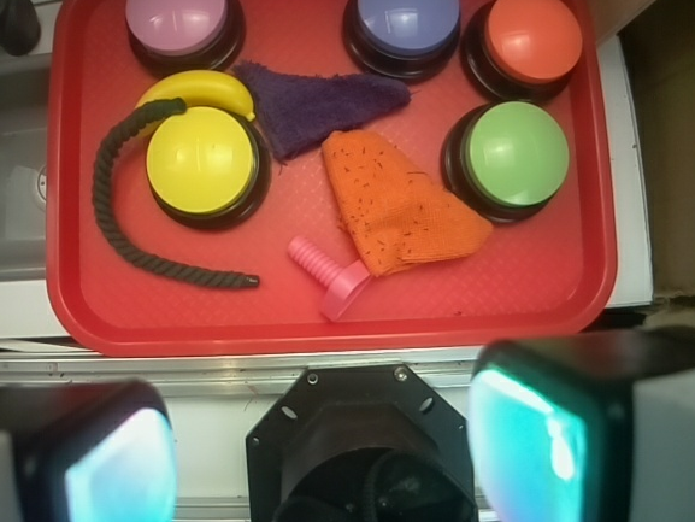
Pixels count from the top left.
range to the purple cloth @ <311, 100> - 0.278m.
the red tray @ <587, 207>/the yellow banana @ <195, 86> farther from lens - The red tray.
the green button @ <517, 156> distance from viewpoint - 0.268m.
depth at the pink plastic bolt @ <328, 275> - 0.266m.
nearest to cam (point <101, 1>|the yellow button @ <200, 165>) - The yellow button @ <200, 165>.
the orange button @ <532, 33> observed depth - 0.275m.
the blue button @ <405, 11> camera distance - 0.266m.
